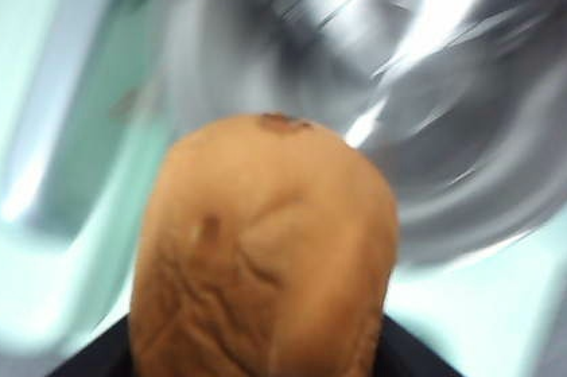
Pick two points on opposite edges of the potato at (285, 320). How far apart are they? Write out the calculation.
Actual size: about 4.0 cm
Endpoints: (130, 301), (379, 332)
Size in pixels = sqrt((379 - 130)^2 + (332 - 301)^2) = 251 px
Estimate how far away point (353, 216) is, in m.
0.09
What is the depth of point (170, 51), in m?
0.20
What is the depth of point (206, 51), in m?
0.20
